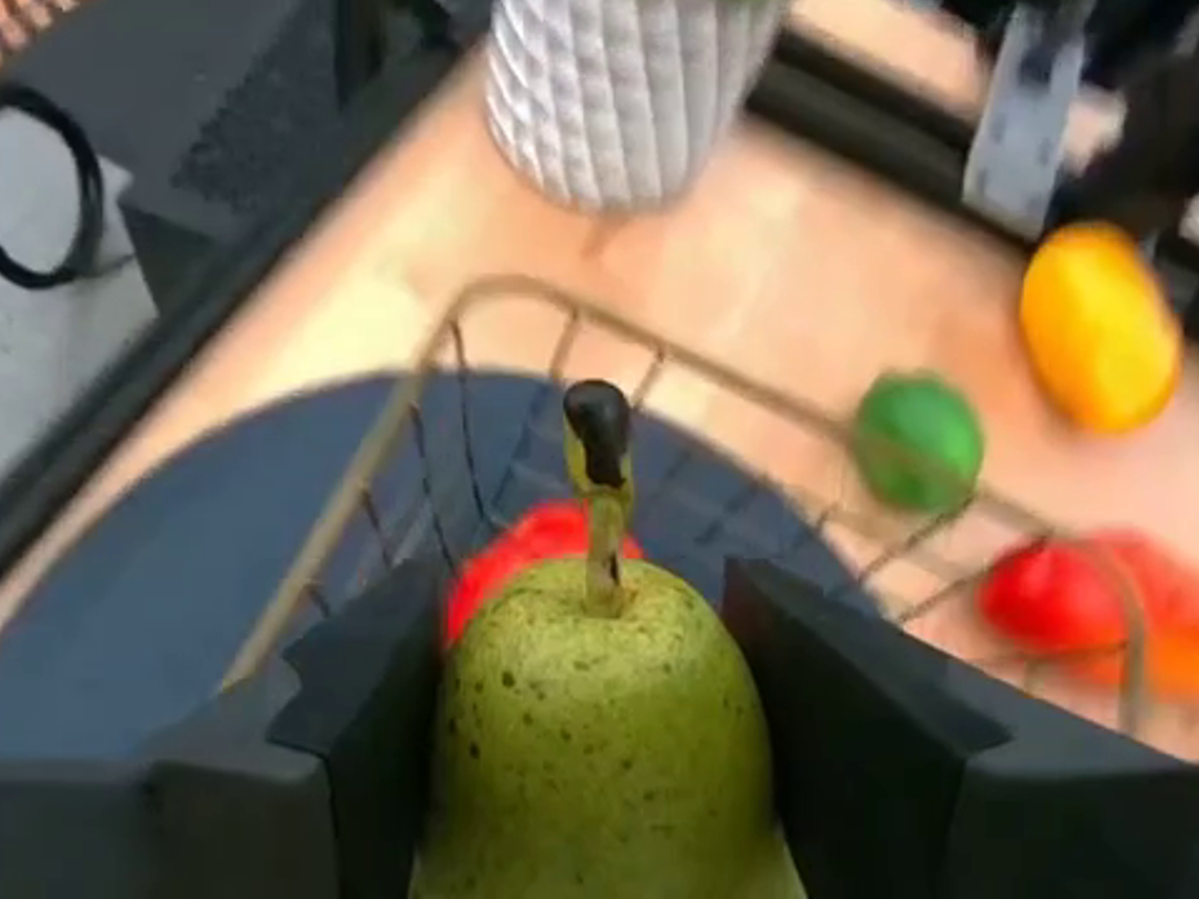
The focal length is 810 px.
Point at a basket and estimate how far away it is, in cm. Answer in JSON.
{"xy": [456, 464], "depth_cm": 34.7}
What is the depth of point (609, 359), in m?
0.387
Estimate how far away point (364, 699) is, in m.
0.068
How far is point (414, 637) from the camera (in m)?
0.084
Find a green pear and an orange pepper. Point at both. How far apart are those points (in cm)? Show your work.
Green pear: at (599, 760), depth ≈ 7.7 cm
Orange pepper: at (1100, 331), depth ≈ 40.0 cm
Difference across the image ≈ 30.0 cm
Depth difference = 40.0 - 7.7 = 32.3 cm
Straight-line distance = √(difference across the image² + depth difference²) = √(30.0² + 32.3²) = 44.1 cm
